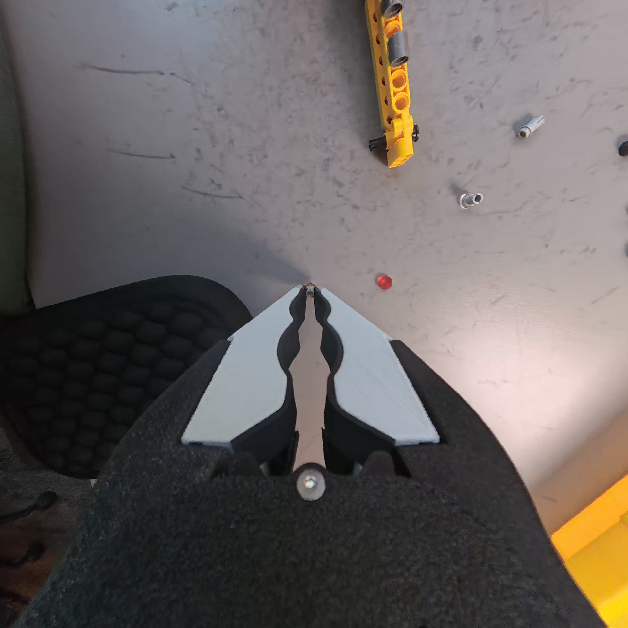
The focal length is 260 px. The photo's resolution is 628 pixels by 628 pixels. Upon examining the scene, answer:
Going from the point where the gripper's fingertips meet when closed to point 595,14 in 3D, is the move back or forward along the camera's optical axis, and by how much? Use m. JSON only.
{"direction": "back", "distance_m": 0.035}

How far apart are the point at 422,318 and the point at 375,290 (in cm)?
3.5

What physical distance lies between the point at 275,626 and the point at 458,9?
0.696 ft

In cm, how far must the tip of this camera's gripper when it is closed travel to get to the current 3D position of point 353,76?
10.7

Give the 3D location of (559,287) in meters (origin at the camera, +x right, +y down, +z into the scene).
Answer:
(0.143, -0.016, 0.153)

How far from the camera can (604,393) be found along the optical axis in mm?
171

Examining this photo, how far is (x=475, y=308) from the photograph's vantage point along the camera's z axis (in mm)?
160

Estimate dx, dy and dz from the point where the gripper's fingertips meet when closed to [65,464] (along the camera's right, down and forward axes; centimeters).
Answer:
(-17.3, 11.9, 3.1)

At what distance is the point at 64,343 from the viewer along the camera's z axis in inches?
6.13

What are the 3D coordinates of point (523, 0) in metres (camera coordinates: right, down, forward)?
(0.094, -0.140, 0.118)

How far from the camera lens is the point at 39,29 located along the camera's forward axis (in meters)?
0.129

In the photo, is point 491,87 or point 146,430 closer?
point 146,430

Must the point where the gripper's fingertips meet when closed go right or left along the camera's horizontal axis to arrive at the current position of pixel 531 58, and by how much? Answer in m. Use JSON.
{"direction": "right", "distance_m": 0.102}

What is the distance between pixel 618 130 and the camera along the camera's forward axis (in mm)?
130

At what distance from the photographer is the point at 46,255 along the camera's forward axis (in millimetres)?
162

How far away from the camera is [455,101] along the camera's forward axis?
0.130 meters

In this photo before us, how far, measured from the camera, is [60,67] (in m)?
0.133

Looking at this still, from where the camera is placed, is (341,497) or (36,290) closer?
(341,497)

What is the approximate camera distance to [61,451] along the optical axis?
0.592 feet

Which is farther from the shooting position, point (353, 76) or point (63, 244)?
point (63, 244)

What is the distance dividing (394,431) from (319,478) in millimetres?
23

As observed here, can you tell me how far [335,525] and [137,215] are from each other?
178mm

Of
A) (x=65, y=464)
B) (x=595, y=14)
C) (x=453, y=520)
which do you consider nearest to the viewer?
(x=453, y=520)

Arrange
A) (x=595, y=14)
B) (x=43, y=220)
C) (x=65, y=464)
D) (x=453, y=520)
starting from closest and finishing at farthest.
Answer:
(x=453, y=520), (x=595, y=14), (x=43, y=220), (x=65, y=464)

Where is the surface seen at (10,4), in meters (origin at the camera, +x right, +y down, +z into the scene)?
(-0.146, -0.149, 0.127)

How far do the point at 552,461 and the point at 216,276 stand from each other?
265 millimetres

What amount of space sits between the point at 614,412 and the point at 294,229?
240 millimetres
